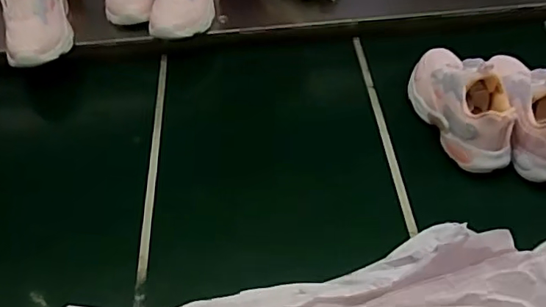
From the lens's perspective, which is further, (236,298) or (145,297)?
(145,297)

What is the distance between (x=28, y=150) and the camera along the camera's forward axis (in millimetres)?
854

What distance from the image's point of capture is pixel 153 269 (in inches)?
23.70

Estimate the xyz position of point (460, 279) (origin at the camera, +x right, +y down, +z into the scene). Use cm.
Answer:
(12.2, 8.3, 34.0)

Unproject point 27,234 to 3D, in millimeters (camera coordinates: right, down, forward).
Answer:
(-401, 133, 851)

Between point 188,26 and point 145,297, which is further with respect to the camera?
point 188,26

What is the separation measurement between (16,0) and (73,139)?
22.6cm

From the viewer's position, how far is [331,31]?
84.8 centimetres

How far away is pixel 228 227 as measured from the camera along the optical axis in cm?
66.3

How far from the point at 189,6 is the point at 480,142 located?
472 mm

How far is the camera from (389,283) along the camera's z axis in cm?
35.8

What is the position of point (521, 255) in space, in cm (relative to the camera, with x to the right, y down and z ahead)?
(16.3, 6.7, 34.0)

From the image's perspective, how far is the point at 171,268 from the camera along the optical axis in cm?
60.9

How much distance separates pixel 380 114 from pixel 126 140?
0.42m

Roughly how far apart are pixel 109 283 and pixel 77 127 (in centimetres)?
26.4

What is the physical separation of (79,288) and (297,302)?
0.59m

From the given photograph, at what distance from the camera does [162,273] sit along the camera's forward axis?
0.60m

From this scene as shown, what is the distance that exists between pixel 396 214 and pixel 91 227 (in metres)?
0.51

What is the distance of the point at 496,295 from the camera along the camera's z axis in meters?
0.33

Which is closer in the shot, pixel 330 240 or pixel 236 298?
pixel 236 298

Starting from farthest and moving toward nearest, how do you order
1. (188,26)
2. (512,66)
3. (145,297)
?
1. (188,26)
2. (512,66)
3. (145,297)

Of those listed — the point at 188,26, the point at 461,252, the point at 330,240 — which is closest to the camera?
the point at 461,252

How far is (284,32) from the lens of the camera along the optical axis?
0.85 m
